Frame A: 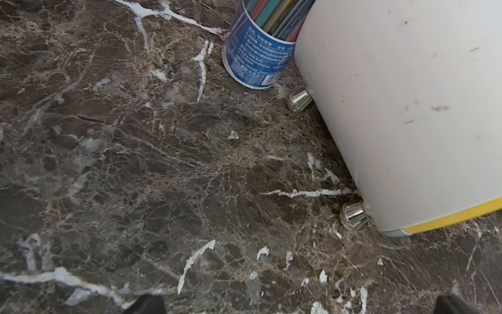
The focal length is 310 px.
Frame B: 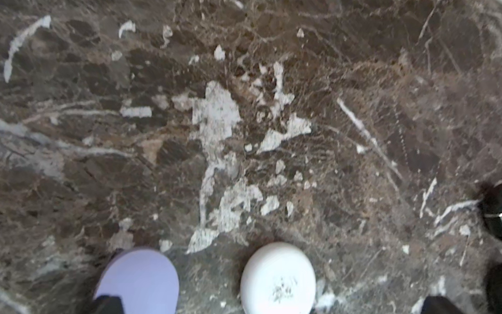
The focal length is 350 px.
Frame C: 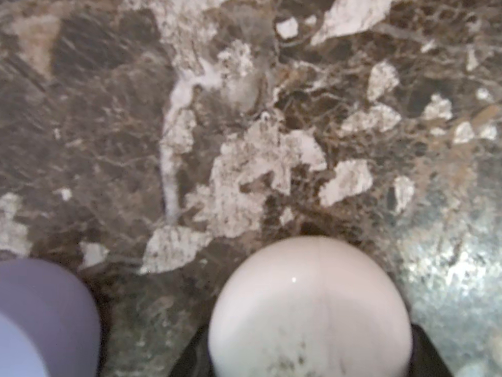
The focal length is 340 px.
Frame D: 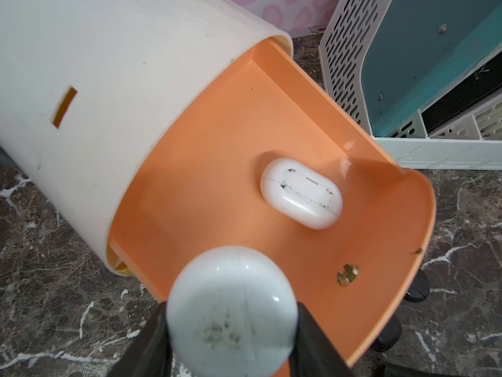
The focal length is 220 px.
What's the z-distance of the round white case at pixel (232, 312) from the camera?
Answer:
74 millimetres
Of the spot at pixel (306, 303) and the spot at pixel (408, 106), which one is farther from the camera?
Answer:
The spot at pixel (408, 106)
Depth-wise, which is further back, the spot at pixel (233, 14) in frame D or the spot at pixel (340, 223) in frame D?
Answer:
The spot at pixel (340, 223) in frame D
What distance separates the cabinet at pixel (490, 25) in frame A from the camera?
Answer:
139 millimetres
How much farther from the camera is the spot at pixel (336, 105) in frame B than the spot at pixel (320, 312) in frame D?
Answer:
123 millimetres
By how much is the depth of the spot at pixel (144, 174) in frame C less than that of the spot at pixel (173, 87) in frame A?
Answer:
204 millimetres
